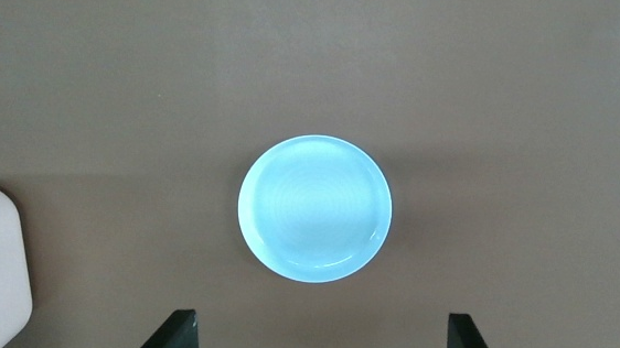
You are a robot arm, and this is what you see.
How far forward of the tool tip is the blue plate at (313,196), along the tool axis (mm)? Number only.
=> 368
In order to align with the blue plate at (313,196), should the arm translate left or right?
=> left
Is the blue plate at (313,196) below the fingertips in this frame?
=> no
